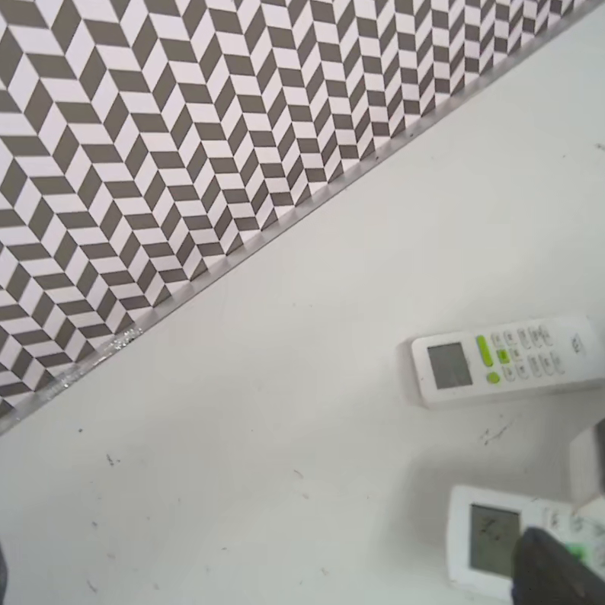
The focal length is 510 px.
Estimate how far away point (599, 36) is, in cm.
63.5
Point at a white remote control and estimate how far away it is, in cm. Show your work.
Position in the image: (541, 356)
Endpoints: (508, 324), (518, 396)
Size in pixels = √((518 − 508)² + (396 − 324)²) = 73 px
True size ≈ 5.5 cm
Depth = focal length × true size ÷ size in pixels = 510 × 5.5 ÷ 73 = 38.4 cm
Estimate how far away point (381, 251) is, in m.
0.523
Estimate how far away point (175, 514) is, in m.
0.414
